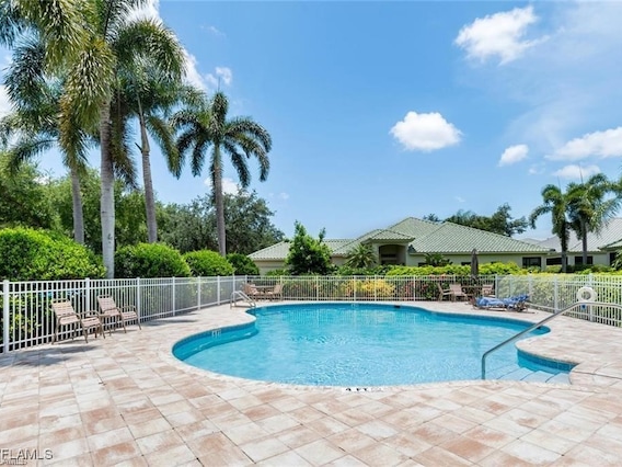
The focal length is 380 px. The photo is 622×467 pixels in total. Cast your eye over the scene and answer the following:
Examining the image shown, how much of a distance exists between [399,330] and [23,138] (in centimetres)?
1850

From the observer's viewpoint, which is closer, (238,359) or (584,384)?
(584,384)

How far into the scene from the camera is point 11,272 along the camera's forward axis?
852cm

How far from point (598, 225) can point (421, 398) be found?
2468 cm

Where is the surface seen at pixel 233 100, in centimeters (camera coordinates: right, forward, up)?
(-499, 2499, 865)

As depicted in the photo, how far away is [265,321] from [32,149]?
13638 mm

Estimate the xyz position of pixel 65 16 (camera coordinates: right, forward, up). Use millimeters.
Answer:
(-5448, 8693, 4804)

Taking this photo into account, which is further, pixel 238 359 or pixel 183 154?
pixel 183 154

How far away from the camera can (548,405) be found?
4.45 meters

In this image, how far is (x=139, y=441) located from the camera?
3.71 m

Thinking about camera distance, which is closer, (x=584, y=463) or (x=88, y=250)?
(x=584, y=463)

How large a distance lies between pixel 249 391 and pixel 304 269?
18.2 m

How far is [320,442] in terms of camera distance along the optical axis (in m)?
3.62

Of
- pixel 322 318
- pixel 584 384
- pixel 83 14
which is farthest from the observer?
pixel 322 318

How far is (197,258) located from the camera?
1808cm

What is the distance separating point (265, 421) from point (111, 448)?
1.45 metres

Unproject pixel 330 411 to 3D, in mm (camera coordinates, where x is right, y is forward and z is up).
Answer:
(224, 4373, -2046)

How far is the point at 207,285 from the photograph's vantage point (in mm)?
16603

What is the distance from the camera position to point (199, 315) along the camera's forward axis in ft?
45.8

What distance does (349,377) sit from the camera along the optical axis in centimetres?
779

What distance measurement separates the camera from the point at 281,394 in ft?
16.4

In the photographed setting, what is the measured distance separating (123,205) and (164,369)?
79.0 feet

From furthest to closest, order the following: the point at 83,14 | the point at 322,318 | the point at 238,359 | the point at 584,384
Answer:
the point at 322,318, the point at 83,14, the point at 238,359, the point at 584,384
